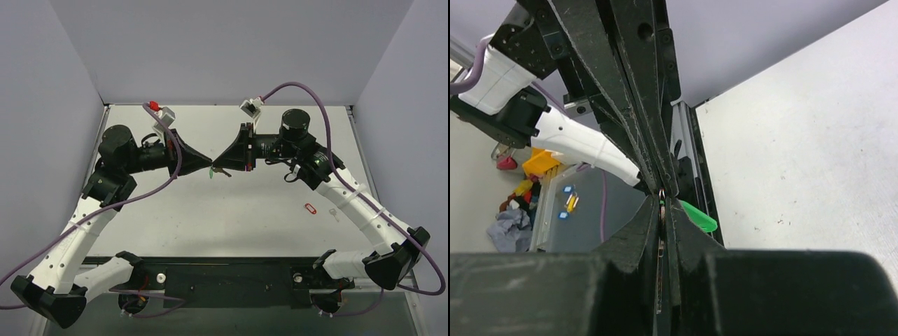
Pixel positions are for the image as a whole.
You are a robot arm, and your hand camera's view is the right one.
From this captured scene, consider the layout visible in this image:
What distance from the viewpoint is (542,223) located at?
90.8 cm

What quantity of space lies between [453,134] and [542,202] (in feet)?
6.38

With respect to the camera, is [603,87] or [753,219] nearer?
[603,87]

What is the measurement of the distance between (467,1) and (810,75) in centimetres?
68.1

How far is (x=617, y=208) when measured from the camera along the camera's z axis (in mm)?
749

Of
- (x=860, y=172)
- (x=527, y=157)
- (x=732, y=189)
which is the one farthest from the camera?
(x=527, y=157)

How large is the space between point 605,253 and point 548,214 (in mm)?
922

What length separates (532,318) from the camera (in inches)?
1.14

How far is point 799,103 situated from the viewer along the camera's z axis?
0.59m

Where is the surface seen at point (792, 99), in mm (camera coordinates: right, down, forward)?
(241, -140, 609)

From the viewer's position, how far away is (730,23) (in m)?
0.64

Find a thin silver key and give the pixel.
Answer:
[661, 251]

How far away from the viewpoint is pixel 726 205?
581mm

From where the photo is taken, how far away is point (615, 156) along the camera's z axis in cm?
51.8

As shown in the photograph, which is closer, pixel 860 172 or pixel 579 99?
pixel 579 99

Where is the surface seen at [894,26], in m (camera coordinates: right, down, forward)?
(0.410, -0.264, 0.556)

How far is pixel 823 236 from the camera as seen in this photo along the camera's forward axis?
0.46 meters

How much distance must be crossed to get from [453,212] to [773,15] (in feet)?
7.88
